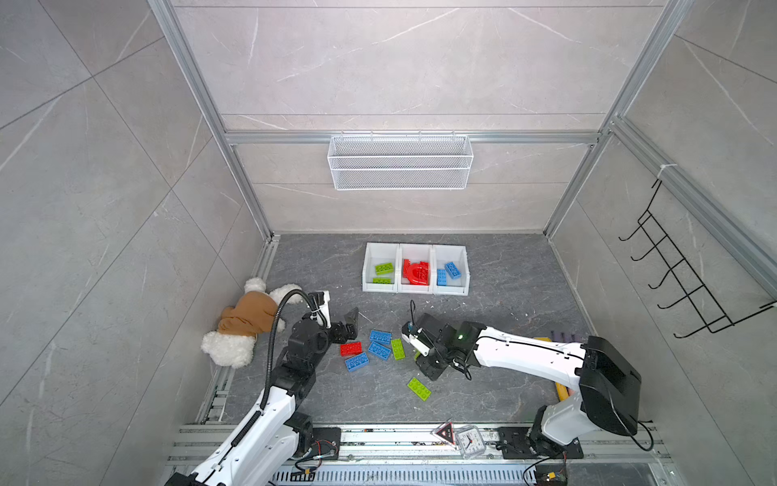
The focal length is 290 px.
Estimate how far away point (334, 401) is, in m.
0.820
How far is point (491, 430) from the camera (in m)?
0.782
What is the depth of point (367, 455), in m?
0.742
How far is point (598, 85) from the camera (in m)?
0.840
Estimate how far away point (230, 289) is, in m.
1.008
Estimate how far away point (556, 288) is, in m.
1.062
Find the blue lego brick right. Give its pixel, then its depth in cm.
(442, 276), 107.3 cm
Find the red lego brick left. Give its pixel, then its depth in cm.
(347, 349), 89.4 cm
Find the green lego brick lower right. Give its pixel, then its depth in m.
(381, 269), 1.086 m
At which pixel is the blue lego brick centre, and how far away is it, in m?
(376, 349), 0.899 m
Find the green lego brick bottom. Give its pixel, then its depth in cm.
(420, 390), 83.2 cm
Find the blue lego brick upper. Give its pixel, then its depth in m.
(385, 337), 0.921 m
